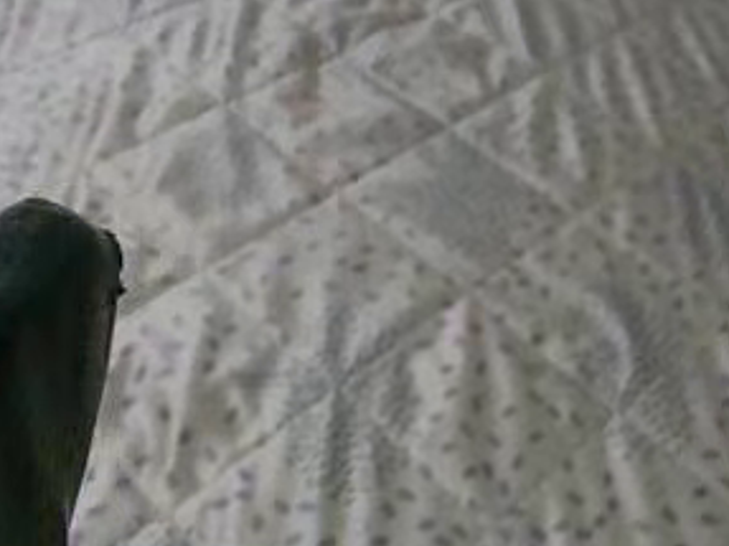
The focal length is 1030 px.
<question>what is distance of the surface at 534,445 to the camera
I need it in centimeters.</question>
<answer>49.6 centimeters</answer>
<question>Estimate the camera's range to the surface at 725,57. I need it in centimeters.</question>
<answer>74.6 centimeters</answer>
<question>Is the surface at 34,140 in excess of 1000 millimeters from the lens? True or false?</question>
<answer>false</answer>
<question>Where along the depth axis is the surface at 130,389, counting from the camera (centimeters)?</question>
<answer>48.2 centimeters</answer>
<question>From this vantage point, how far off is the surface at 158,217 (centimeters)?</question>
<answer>55.6 centimeters</answer>
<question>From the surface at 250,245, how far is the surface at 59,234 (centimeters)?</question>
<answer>46.5 centimeters</answer>
